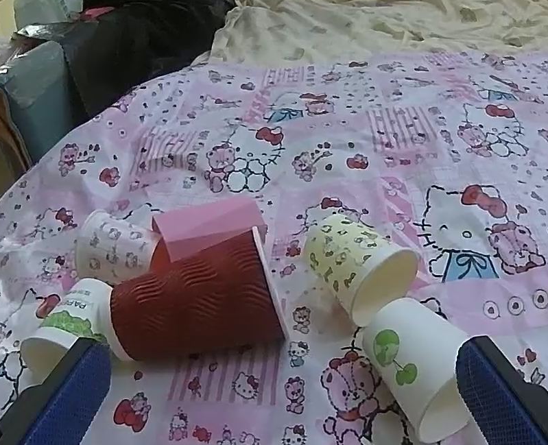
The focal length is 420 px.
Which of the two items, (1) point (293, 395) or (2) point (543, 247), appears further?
(2) point (543, 247)

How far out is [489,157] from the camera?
44.4cm

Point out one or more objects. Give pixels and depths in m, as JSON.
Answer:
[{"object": "dot cup", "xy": [413, 369], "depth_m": 0.222}, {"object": "yellow cup", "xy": [359, 262], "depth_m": 0.289}, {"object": "red cup", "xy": [197, 307], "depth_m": 0.276}]

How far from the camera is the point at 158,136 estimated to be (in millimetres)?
590

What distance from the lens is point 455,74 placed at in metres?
0.663

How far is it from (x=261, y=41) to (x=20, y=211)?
758 mm

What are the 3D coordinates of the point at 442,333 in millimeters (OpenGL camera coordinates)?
(100, -67, -232)

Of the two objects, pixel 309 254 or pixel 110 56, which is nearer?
pixel 309 254

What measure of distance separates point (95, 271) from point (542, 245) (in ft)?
1.315

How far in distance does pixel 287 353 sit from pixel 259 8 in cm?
125.8

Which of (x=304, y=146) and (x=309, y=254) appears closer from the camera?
(x=309, y=254)

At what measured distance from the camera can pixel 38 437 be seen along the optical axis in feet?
0.236

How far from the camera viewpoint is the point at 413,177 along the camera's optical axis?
449mm

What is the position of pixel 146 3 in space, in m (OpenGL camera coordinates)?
(-0.351, 0.596, -1.007)

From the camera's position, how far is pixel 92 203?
50.1 centimetres

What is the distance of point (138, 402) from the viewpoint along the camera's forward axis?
284 millimetres

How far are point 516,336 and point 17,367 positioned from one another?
1.342 ft

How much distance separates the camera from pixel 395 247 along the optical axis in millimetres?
291
